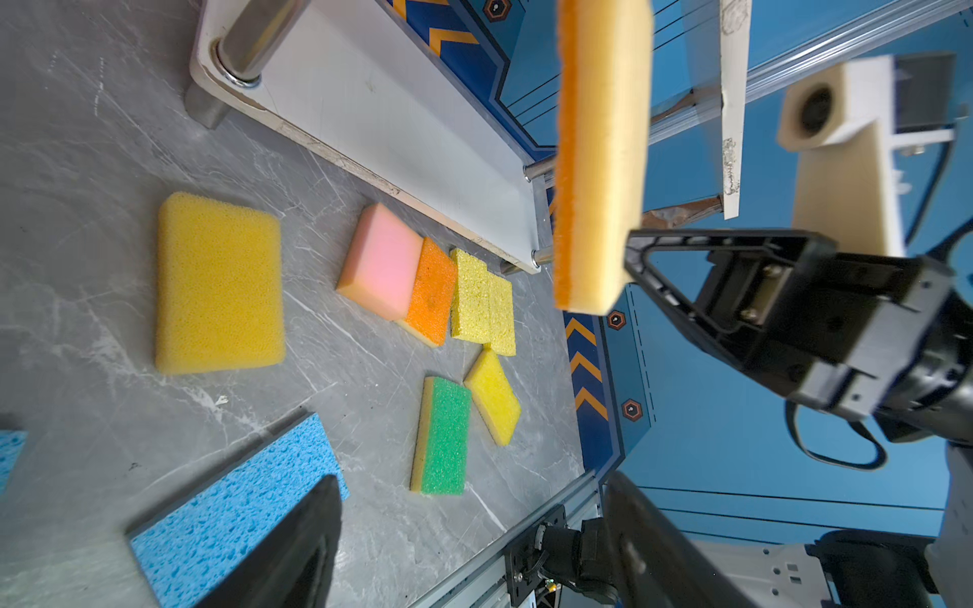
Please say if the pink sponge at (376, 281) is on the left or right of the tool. I'd say left.
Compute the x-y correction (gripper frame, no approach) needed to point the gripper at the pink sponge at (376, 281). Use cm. The gripper should go 9 cm to the left and 5 cm down.
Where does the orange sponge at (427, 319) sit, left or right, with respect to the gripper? The orange sponge at (427, 319)? left.
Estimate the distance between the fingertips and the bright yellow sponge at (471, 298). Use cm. 41 cm, roughly.
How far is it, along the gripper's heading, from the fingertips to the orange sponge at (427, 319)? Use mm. That'd be 293 mm.
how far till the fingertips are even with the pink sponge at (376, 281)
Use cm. Something like 25 cm.
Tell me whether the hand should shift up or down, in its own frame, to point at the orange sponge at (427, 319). You'd move down.
